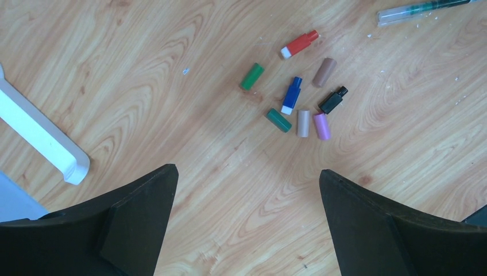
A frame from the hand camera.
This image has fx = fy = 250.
[request] how much left or right till im lined up with the green cap at (274,116)
A rough figure will do.
[reply] It's 1 in right.
[request] Do you know how far the fingertips are from the purple cap at (320,117)? A rough figure will do.
[reply] The purple cap at (320,117) is 6 in away.
[request] What's the along-axis gap between the gripper tips and the green cap at (274,116)? A rough figure will do.
[reply] Around 5 in to go.
